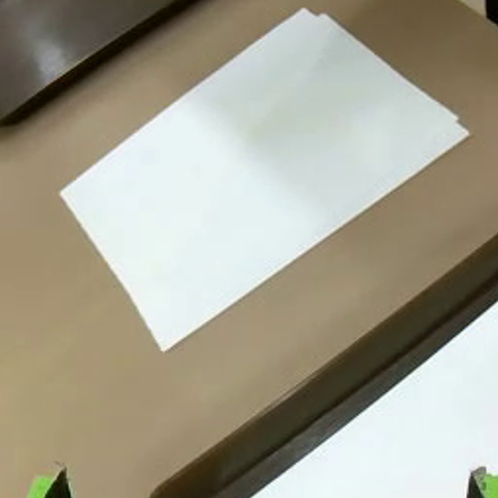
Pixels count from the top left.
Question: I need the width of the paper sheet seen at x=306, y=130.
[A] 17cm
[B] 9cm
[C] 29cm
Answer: C

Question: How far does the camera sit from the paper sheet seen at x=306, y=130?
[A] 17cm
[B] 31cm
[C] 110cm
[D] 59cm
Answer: D

